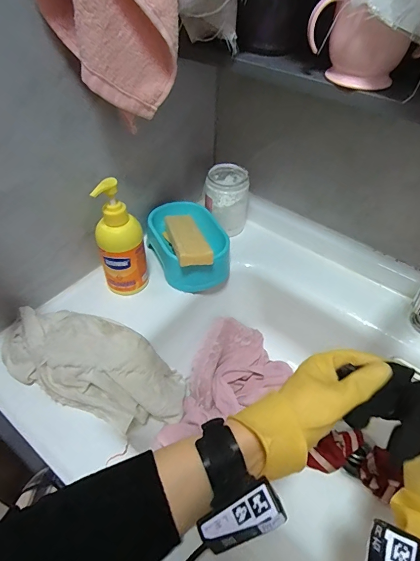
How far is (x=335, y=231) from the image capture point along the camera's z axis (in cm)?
58.7

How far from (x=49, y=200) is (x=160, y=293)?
0.198 meters

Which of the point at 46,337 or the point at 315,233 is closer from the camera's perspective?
the point at 46,337

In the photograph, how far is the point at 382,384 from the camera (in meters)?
0.347

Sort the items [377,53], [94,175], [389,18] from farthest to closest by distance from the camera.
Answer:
[94,175]
[377,53]
[389,18]

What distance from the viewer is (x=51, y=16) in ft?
1.065

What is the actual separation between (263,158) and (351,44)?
0.277m

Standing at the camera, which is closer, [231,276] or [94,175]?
[94,175]

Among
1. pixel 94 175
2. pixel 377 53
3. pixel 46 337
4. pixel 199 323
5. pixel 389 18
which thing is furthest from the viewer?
pixel 199 323

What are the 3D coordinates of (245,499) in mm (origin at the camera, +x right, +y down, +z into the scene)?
(30, 180, 302)

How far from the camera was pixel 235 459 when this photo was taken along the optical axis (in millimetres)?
325

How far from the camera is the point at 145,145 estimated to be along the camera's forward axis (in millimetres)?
518

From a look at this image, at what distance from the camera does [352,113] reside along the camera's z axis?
50.5 cm

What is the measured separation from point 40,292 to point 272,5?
18.05 inches

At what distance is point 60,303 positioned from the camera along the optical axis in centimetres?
52.2

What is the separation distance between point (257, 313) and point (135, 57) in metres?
0.408

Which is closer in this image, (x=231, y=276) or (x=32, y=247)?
(x=32, y=247)

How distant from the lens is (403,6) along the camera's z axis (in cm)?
27.1

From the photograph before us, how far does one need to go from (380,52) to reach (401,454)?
377mm

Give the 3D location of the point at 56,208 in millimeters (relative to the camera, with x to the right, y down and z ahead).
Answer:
(-202, -96, 472)

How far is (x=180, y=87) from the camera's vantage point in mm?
491

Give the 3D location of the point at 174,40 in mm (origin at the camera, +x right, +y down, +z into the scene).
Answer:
(-35, -238, 342)

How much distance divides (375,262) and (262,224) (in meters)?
0.197
